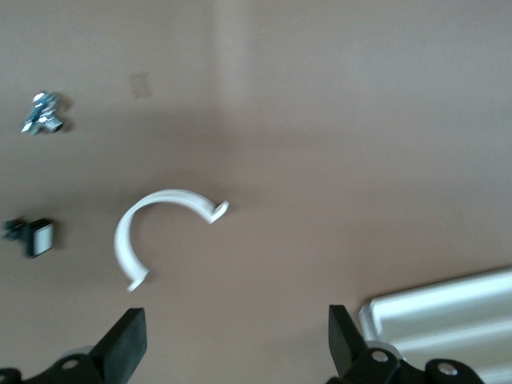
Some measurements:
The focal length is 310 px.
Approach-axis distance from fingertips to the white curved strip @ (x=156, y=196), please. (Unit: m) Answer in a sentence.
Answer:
The white curved strip @ (x=156, y=196) lies ahead of the gripper tips, along the gripper axis, by 0.277 m.
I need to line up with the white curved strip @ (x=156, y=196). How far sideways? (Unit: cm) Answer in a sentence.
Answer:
Seen from the wrist camera, the white curved strip @ (x=156, y=196) is offset from the fingertips by 13.4 cm to the left.
